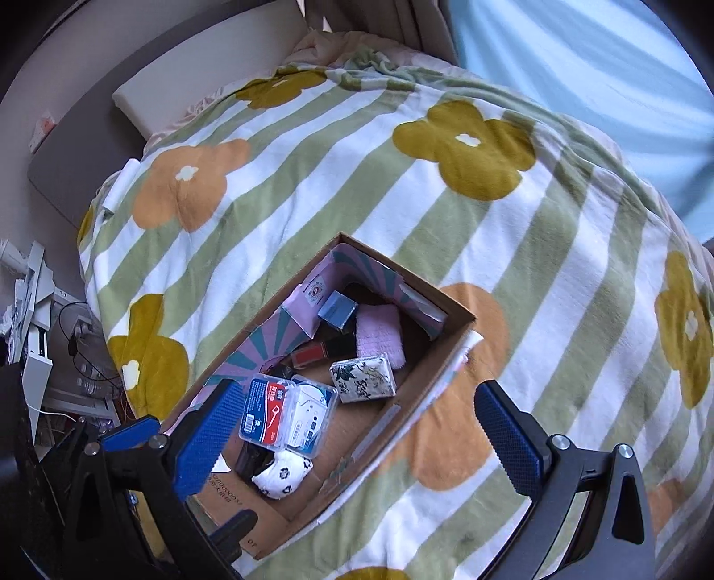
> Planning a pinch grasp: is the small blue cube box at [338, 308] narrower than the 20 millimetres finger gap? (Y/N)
N
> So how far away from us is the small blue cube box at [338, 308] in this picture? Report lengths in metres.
0.315 metres
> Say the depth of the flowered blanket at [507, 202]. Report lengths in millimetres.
340 millimetres
